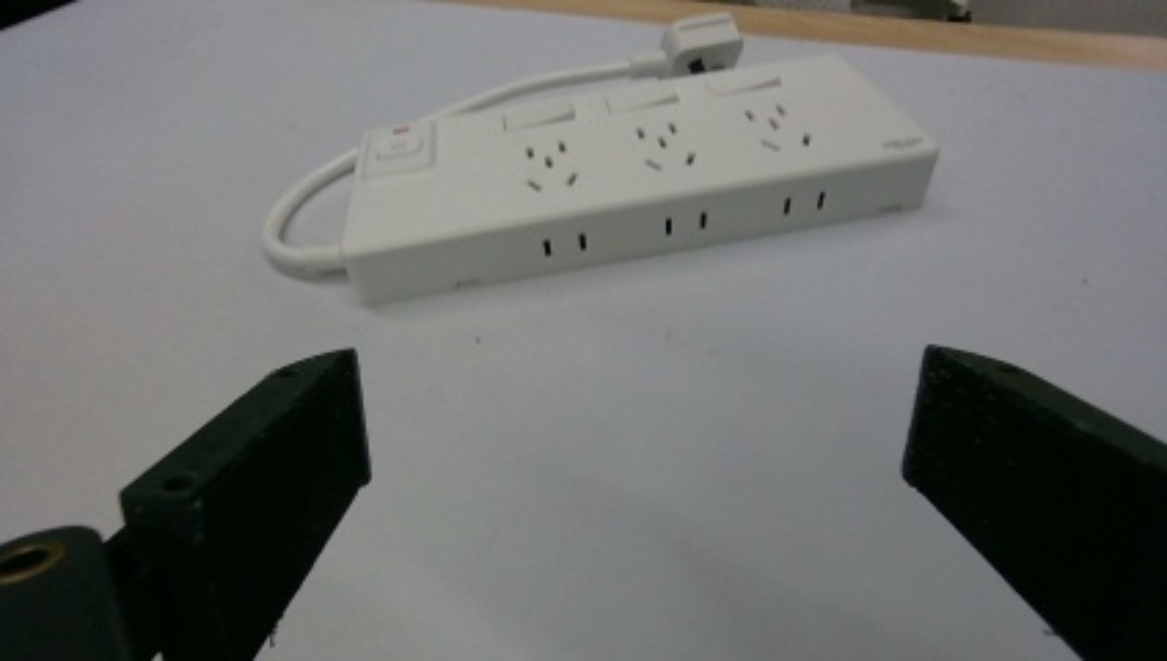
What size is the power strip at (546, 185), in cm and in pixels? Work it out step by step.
Actual size ≈ 21.0 cm
Edges: (347, 220), (909, 123)
Size in pixels = sqrt((909 - 347)^2 + (220 - 123)^2) = 570 px
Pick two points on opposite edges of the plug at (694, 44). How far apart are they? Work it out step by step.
Actual size ≈ 3.5 cm
Edges: (665, 50), (741, 37)
Size in pixels = sqrt((741 - 665)^2 + (50 - 37)^2) = 77 px
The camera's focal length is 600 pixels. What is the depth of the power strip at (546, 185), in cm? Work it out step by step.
Depth = focal length * actual size / size in pixels = 600 * 21.0 / 570 = 22.1 cm
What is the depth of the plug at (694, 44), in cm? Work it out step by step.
Depth = focal length * actual size / size in pixels = 600 * 3.5 / 77 = 27.3 cm
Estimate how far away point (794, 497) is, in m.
0.154
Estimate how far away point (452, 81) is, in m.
0.342
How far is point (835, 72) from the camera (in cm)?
25.2
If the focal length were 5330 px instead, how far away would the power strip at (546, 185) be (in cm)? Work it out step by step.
Depth = focal length * actual size / size in pixels = 5330 * 21.0 / 570 = 196.4 cm
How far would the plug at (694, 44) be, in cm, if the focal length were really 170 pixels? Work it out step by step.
Depth = focal length * actual size / size in pixels = 170 * 3.5 / 77 = 7.7 cm
